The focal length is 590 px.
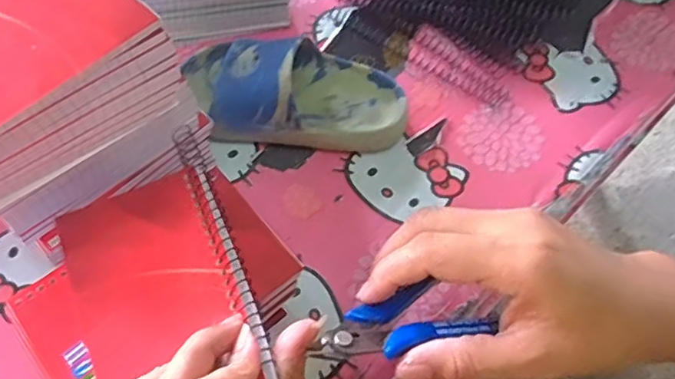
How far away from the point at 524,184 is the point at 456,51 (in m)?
0.129

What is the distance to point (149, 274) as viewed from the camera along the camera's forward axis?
292 mm

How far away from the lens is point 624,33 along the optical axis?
0.531m

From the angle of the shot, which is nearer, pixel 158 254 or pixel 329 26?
pixel 158 254

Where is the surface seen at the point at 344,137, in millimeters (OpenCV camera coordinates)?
(3, -39, 441)

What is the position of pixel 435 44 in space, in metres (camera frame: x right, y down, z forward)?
(0.079, -0.123, 0.508)

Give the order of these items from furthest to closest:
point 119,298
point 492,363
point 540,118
point 540,118 > point 119,298 > point 492,363

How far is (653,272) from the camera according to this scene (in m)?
0.288

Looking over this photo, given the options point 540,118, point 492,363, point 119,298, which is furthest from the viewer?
point 540,118

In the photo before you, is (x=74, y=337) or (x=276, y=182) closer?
(x=74, y=337)

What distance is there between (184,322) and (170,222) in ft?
0.183

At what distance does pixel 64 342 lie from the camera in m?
0.278

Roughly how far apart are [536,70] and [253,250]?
0.313 m

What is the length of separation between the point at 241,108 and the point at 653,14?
38.0 cm

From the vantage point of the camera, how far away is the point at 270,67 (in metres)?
0.418

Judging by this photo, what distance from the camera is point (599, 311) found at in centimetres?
25.8

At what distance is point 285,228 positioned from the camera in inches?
16.49

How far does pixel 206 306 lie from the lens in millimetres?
280

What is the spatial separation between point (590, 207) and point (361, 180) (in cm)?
114.9

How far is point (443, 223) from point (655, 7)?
40.6 cm

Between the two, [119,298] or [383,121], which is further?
[383,121]

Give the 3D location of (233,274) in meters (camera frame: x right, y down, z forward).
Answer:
(-0.052, 0.041, 0.283)

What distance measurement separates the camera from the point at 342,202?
1.417ft
